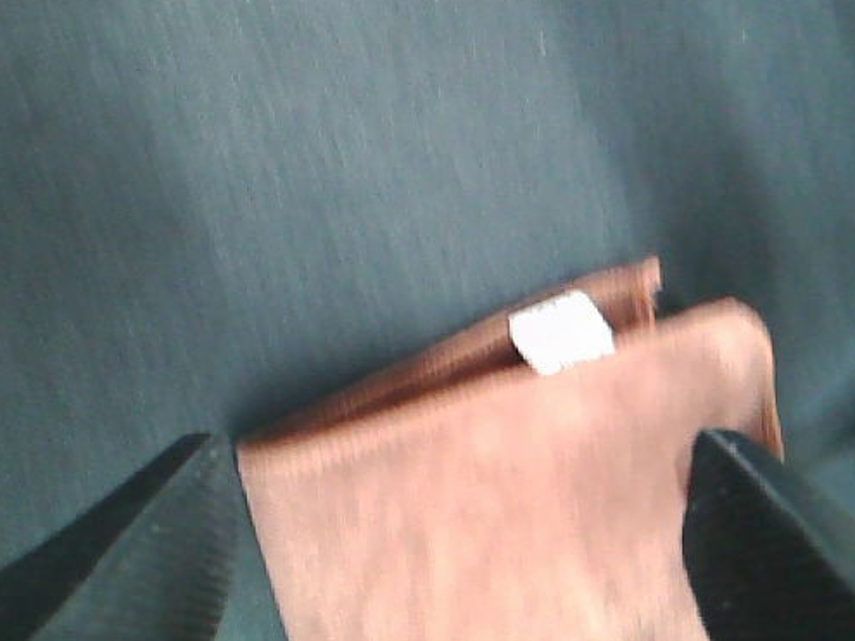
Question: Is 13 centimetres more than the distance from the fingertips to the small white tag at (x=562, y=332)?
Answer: No.

